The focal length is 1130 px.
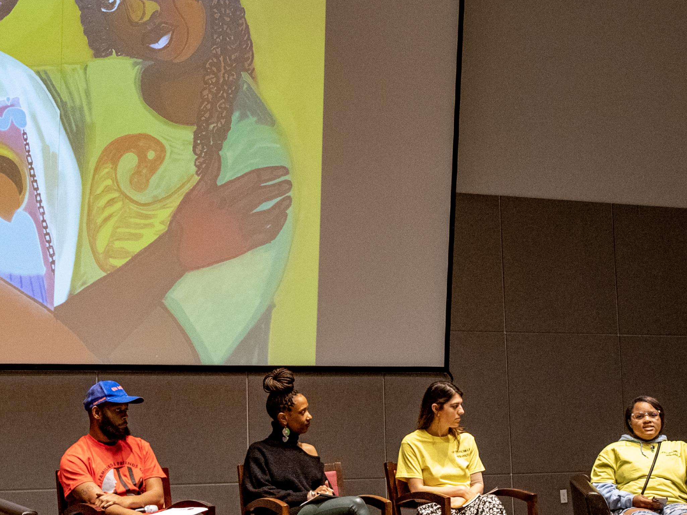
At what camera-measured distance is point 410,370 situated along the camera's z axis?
6588 mm

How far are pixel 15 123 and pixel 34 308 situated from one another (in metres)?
0.94

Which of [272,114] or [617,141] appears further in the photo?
[617,141]

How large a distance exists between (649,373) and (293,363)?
2.58m

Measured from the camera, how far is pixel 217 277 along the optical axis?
6035 mm

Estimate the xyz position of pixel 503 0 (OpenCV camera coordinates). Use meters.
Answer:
(1.04, -1.67, 7.35)

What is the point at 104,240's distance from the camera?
5.82 meters

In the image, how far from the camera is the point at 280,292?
20.4 ft

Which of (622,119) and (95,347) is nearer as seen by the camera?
(95,347)

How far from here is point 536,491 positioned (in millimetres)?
6976

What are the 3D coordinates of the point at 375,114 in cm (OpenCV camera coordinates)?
(19, -83, 655)

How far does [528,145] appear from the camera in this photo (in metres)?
7.36

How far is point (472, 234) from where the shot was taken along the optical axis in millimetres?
7108

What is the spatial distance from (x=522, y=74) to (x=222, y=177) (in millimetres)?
2343

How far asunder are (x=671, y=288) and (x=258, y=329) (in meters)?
3.06

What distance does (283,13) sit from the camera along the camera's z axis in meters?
6.33

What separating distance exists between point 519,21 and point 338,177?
186 centimetres

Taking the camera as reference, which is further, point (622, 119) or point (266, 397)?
point (622, 119)

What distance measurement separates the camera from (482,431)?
691cm

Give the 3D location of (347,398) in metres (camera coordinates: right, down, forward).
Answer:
(0.02, 0.81, 6.52)

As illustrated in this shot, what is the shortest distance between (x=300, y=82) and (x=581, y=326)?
2.48 m
